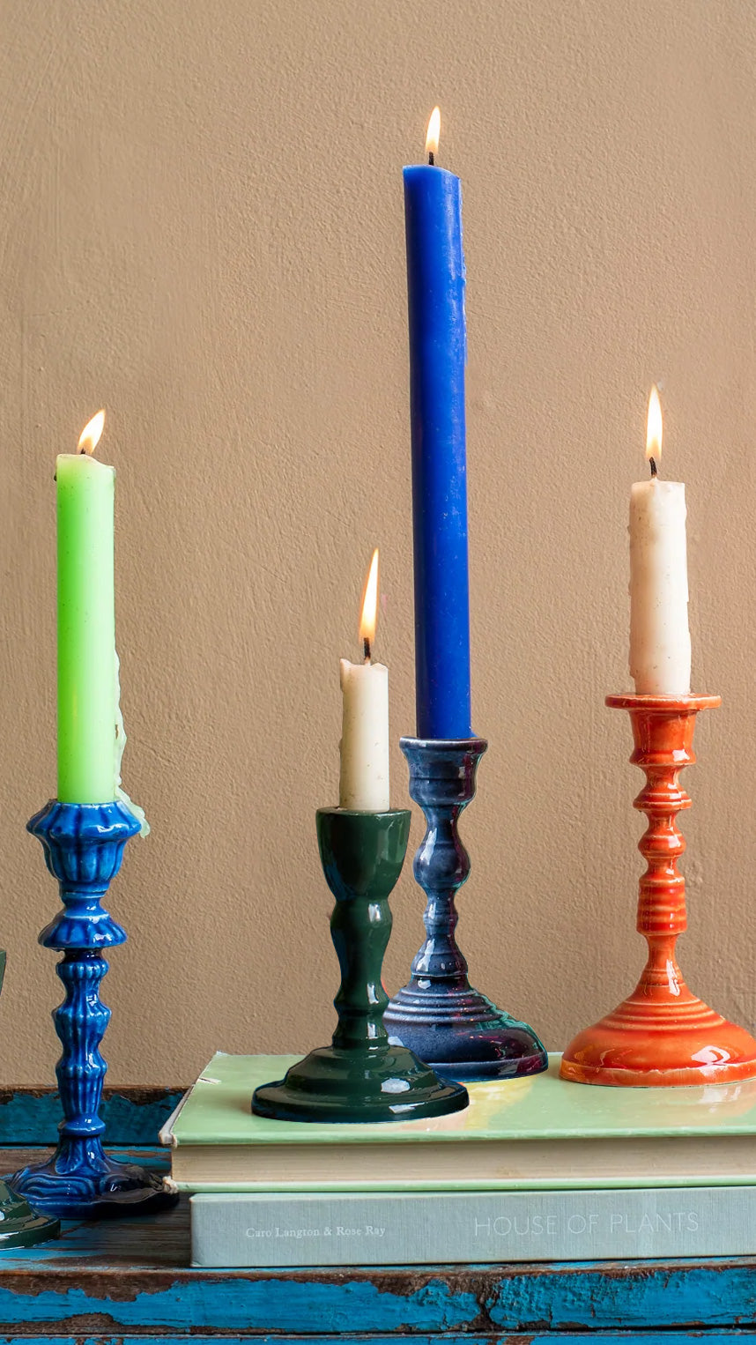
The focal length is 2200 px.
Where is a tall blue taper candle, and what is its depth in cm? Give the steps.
Location: (436, 450)
Edges: (432, 164), (444, 738)
Size in pixels = √((444 − 432)² + (738 − 164)²) = 574 px
Physical size ≈ 23.5 cm
Depth = focal length × physical size ÷ size in pixels = 2200 × 23.5 ÷ 574 = 90.1 cm
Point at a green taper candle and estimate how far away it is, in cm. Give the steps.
Location: (86, 624)
Edges: (89, 422), (89, 802)
Size in pixels = 802 − 422 = 380 px
Physical size ≈ 14.8 cm
Depth = focal length × physical size ÷ size in pixels = 2200 × 14.8 ÷ 380 = 85.7 cm
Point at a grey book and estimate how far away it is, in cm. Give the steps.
Location: (472, 1227)
Edges: (194, 1231), (755, 1222)
Size in pixels = √((755 − 194)² + (1231 − 1222)²) = 561 px
Physical size ≈ 19.9 cm
Depth = focal length × physical size ÷ size in pixels = 2200 × 19.9 ÷ 561 = 78.0 cm
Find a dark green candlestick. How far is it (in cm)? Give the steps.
Location: (362, 992)
Edges: (357, 1120), (365, 813)
Size in pixels = √((365 − 357)² + (1120 − 813)²) = 307 px
Physical size ≈ 11.4 cm
Depth = focal length × physical size ÷ size in pixels = 2200 × 11.4 ÷ 307 = 81.7 cm
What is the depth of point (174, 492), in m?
1.043
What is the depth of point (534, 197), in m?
1.050
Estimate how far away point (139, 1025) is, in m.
1.031
